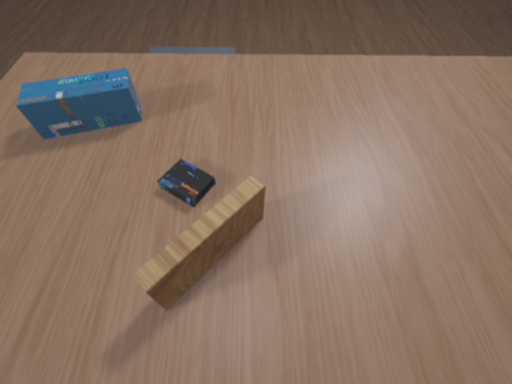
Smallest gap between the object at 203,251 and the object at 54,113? ~22 centimeters.
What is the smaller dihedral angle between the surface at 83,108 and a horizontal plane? ~90 deg.
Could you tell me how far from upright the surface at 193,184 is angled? ~90 deg.
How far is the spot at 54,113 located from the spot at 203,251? ~29 centimeters.
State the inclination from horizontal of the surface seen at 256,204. ~90 deg.
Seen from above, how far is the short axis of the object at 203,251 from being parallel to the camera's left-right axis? ~41 deg.
